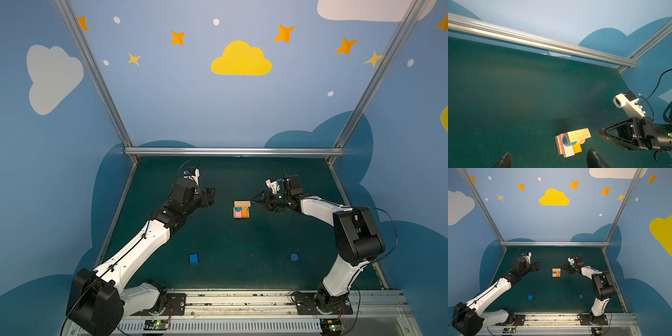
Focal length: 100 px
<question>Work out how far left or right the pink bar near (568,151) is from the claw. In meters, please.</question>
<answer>0.056 m to the right</answer>
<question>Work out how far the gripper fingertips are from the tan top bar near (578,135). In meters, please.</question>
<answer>0.218 m</answer>
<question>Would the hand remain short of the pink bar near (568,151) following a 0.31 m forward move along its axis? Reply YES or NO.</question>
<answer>NO</answer>
